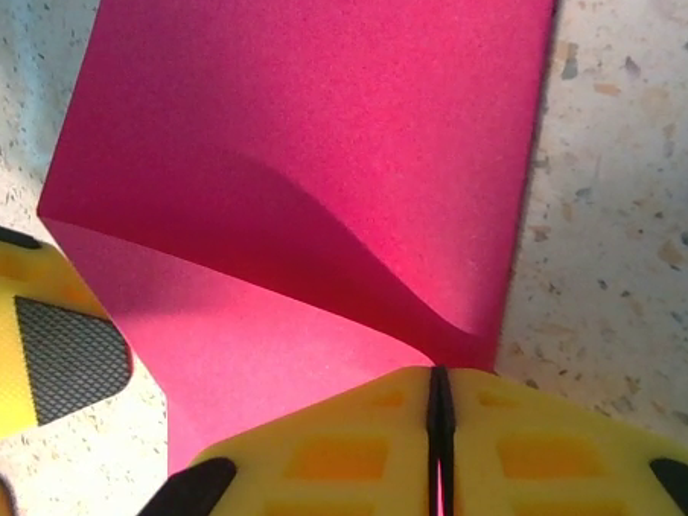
**Question:** Please report the left/right offset of the pink paper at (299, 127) from the gripper. Measure in centimetres.
**Answer:** Should be 2.5 centimetres left.

**Question:** The pink paper is how far from the camera? Measure in centimetres.
**Answer:** Maybe 10.6 centimetres.

**Question:** Before grasping, in my camera's picture, do I need to go up or down to point straight at the pink paper?
**Answer:** Looks like up.

